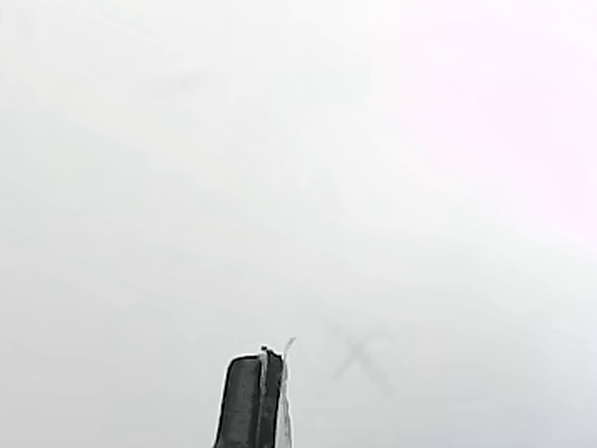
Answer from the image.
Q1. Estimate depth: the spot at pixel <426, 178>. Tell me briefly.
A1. Approximately 211 mm.

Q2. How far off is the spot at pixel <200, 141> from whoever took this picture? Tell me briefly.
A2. 221 mm.

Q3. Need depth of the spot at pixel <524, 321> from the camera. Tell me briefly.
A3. Somewhere near 196 mm.

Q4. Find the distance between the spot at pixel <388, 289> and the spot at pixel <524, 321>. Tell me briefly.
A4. I get 24 mm.

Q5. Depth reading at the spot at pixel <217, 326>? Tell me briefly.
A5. I'd say 204 mm.

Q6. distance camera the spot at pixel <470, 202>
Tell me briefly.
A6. I'd estimate 207 mm.

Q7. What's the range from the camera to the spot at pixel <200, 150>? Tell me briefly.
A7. It's about 220 mm away.

